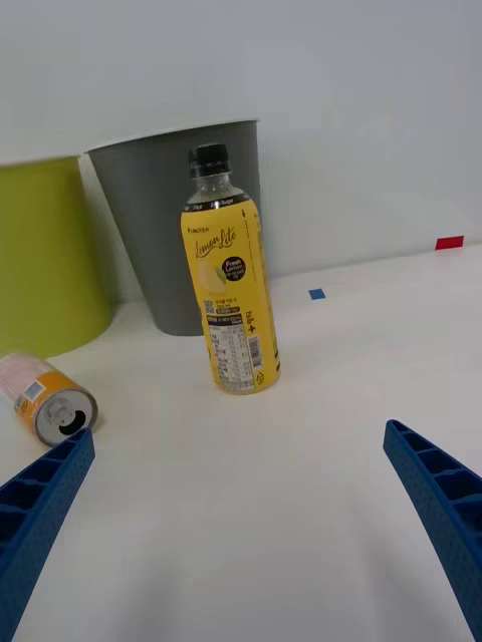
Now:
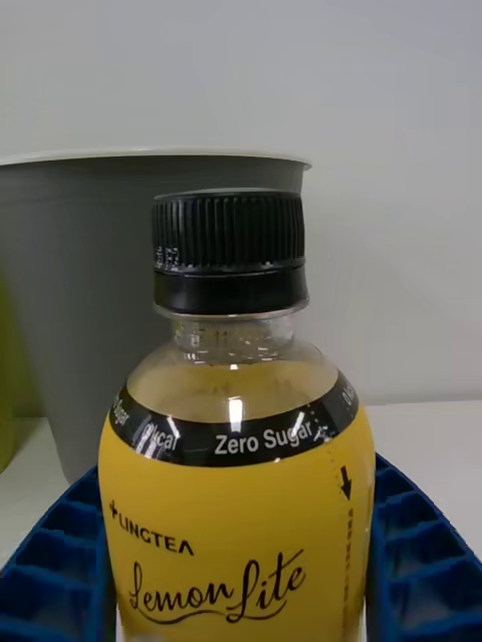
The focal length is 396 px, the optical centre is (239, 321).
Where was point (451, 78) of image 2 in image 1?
[347, 45]
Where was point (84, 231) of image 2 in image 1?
[157, 167]
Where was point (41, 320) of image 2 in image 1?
[138, 215]
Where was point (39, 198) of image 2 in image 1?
[135, 155]
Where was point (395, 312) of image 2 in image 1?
[334, 204]
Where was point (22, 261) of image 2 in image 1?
[127, 187]
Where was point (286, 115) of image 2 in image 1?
[247, 84]
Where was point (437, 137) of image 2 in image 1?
[344, 84]
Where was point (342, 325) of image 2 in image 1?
[302, 217]
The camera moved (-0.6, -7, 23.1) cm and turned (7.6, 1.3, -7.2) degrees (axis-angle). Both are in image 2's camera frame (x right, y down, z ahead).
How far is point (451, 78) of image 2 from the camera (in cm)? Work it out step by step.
Same point in image 1: (347, 45)
Lens distortion: too large to triangulate
Estimated depth ≈ 32.0 cm
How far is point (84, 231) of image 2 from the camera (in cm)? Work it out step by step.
Same point in image 1: (157, 167)
Lens distortion: small
Corrected for the turn = (157, 167) rotated by (-7.6, -1.3, 7.2) degrees = (167, 215)
Parallax in x = 167 - 84 = 83 px
Pixels from centre = 167 - 239 = -72 px
Depth = (focal length * move right - pixels from centre * move ahead) / parallax = (396 * (-0.6) - (-72) * 23.1) / 83 = (-237.6 - (-1663.2)) / 83 = 1425.6 / 83 = 17.2 cm
